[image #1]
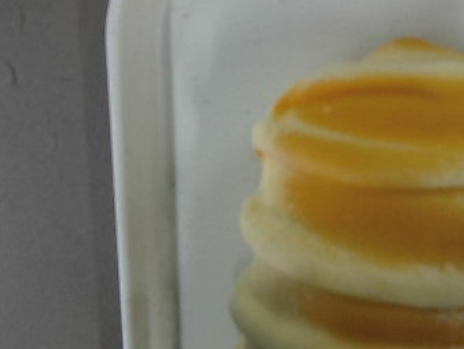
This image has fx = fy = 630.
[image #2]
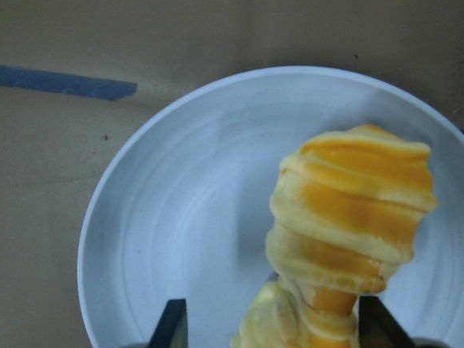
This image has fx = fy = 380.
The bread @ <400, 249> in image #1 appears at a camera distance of 113 millimeters.
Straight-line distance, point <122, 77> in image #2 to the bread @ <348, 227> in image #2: 129 millimeters.
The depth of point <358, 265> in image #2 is 140 millimeters.
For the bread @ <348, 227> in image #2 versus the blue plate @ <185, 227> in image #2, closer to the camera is the bread.
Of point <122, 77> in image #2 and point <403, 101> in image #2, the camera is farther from point <122, 77> in image #2.
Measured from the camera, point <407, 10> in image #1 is 137 millimeters away.
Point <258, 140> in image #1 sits 125 millimeters from the camera.
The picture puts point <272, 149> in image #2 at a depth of 184 millimeters.
